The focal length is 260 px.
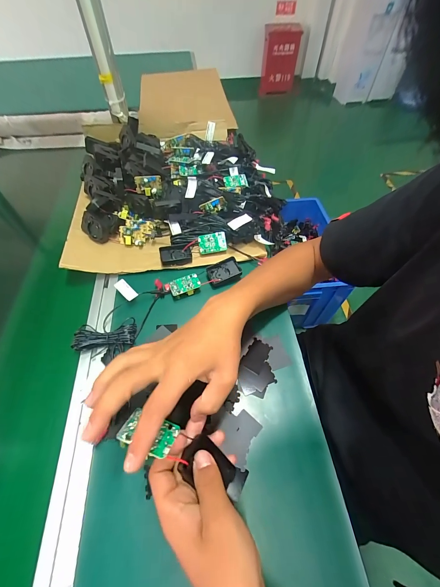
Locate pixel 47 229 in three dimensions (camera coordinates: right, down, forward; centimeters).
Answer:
(-74.8, -27.6, 111.7)

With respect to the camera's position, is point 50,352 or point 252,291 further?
point 50,352

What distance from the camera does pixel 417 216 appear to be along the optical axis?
0.26m

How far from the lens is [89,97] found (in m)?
0.81

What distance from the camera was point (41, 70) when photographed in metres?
0.77

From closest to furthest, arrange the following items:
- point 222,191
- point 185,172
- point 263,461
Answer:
point 263,461
point 222,191
point 185,172

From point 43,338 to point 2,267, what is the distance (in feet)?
1.12

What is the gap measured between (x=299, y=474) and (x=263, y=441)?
0.184ft

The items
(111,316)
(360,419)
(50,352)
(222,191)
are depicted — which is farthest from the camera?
(50,352)

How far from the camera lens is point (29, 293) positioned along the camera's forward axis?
1.04 m

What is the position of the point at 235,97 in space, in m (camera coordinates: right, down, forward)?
(0.125, -1.629, 2.150)

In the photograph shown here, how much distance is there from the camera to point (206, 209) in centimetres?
51.9

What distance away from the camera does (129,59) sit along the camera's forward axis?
102.9 centimetres

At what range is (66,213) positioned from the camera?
106.8 cm

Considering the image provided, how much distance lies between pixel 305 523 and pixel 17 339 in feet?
3.89

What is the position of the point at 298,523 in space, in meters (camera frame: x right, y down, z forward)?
(0.090, 0.264, 0.296)

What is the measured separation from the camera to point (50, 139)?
2.511ft

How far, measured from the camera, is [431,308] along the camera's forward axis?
25.2 cm

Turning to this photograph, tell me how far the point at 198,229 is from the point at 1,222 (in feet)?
2.54

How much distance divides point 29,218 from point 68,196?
0.22 meters

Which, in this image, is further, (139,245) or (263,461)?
(139,245)

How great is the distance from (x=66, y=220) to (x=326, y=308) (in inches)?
47.30

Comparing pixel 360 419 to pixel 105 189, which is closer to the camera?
pixel 360 419
